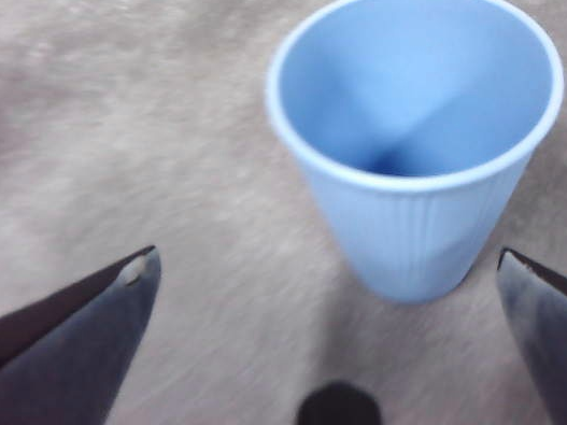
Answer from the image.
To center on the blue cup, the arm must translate right.
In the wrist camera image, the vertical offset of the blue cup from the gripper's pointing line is 3.0 centimetres up.
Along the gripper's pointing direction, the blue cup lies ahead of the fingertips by 7.1 centimetres.
